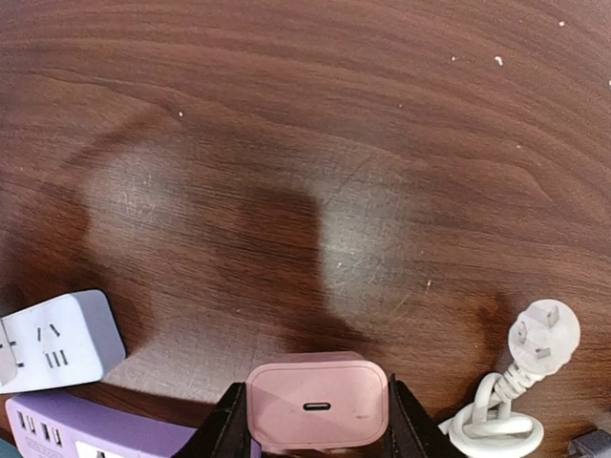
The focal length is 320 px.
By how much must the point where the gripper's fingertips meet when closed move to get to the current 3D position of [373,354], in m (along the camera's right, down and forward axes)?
(0.029, 0.007, 0.054)

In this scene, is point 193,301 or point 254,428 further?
point 193,301

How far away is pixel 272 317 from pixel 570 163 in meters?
0.19

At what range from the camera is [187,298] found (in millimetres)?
147

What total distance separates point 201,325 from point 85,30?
206mm

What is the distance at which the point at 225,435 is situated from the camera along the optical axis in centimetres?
6.4

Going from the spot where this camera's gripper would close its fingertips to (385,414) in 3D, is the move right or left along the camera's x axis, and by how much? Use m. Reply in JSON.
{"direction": "right", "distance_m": 0.020}

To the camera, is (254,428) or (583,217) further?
(583,217)

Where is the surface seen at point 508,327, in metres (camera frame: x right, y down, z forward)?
(0.107, 0.054, 0.147)

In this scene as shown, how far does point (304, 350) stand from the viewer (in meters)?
0.15

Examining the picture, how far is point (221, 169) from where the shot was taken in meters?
0.15

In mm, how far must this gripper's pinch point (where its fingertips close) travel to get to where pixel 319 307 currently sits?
58

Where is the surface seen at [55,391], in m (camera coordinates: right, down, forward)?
(-0.160, 0.104, 0.141)

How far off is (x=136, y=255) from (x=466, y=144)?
0.18m

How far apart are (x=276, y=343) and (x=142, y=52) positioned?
0.579 ft

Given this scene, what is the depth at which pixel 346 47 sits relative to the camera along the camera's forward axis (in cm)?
15.2

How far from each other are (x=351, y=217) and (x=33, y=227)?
7.42 inches

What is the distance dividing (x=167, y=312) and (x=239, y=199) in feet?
0.22

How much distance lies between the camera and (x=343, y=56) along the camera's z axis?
152 millimetres

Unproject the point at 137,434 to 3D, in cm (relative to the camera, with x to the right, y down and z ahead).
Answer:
(-8.9, 10.7, 12.7)

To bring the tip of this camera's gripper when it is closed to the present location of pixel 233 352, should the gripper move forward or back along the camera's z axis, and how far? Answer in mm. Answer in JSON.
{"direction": "forward", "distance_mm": 54}

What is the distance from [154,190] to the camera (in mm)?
149

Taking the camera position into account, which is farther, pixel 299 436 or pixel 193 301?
pixel 193 301

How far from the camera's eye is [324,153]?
150mm

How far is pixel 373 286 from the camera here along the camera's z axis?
0.15 metres
